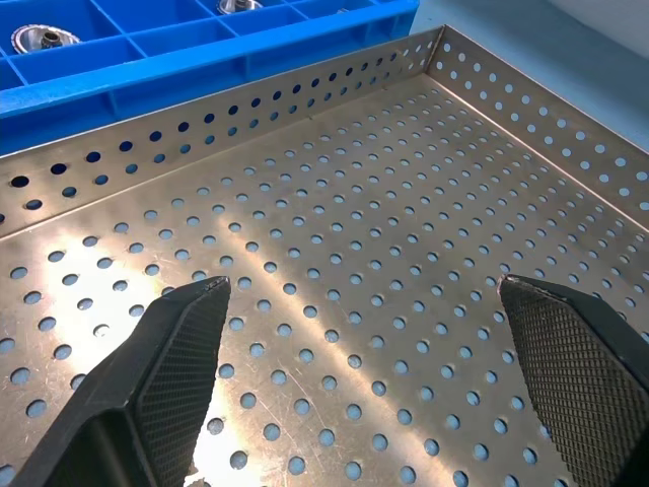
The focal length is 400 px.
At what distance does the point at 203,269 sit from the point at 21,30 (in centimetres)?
17.1

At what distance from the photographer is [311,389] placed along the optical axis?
0.566ft

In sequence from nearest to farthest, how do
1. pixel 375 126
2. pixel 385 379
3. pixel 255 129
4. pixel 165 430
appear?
1. pixel 165 430
2. pixel 385 379
3. pixel 255 129
4. pixel 375 126

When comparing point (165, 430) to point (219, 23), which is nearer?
point (165, 430)

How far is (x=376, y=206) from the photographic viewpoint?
0.249 m

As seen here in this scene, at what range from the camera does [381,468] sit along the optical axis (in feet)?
0.521

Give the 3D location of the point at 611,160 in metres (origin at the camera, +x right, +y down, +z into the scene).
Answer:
(0.204, -0.058, 0.280)

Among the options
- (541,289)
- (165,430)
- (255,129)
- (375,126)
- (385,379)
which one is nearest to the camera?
(165,430)

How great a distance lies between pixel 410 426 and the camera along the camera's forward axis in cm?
17.1

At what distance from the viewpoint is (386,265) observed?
0.221 meters

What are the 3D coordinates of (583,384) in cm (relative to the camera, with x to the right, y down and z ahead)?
(4.6, 2.5, 7.1)

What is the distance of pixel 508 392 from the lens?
0.618 ft

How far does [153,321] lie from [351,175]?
0.203 m

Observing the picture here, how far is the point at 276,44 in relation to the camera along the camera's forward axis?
0.222 m

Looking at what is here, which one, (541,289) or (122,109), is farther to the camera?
(122,109)

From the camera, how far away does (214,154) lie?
24.7 cm

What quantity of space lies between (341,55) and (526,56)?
24.2 centimetres

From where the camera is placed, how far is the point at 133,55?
0.750 feet

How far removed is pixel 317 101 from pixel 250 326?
17.1 centimetres

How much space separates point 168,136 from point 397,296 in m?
0.148

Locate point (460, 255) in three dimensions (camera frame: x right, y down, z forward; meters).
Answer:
(0.082, 0.007, 0.236)

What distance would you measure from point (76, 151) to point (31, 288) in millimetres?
65

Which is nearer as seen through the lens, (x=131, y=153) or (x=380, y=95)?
(x=131, y=153)
